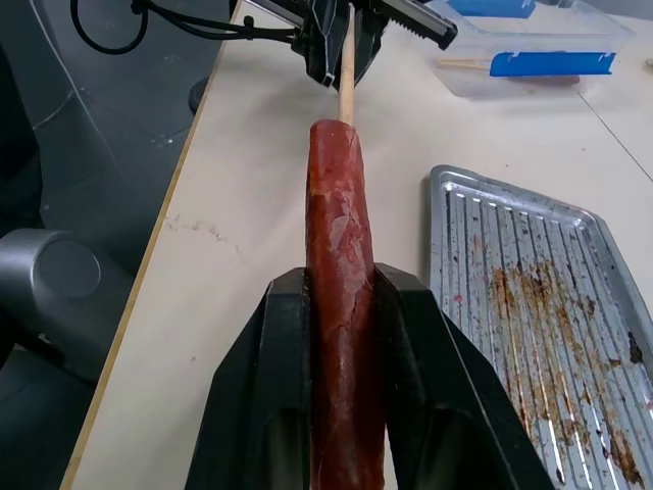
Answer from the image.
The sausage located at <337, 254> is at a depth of 0.09 metres.
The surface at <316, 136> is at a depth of 0.11 metres.
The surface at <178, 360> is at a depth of 0.19 metres.
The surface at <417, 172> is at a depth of 0.31 metres.
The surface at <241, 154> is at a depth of 0.30 metres.
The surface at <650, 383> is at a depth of 0.22 metres.
